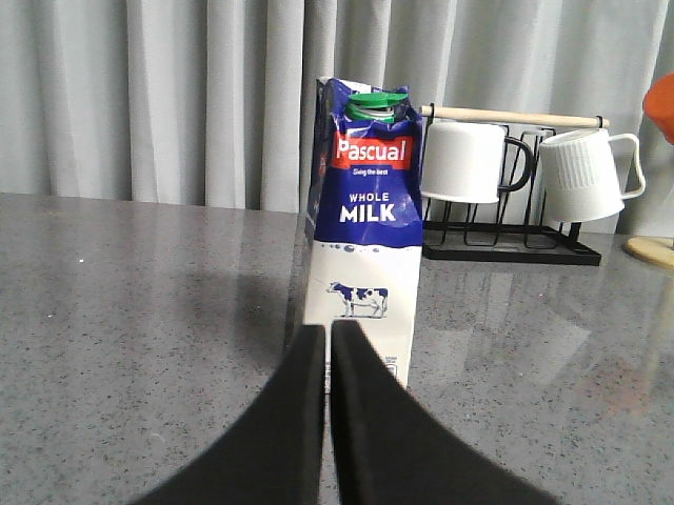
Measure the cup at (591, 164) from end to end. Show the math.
Physical size ~ 10.3 cm
Opposite edges: (588, 130), (597, 218)
Size in pixels = sqrt((597 - 588)**2 + (218 - 130)**2) = 88 px
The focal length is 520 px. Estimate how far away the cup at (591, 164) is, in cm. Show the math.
Distance from the camera = focal length * physical size / size in pixels = 520 * 10.3 / 88 = 60.9 cm
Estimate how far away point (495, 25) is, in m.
0.741
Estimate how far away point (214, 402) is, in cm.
32.0
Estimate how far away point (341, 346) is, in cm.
10.3
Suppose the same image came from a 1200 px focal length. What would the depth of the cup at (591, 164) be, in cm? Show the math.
Distance from the camera = focal length * physical size / size in pixels = 1200 * 10.3 / 88 = 140.5 cm
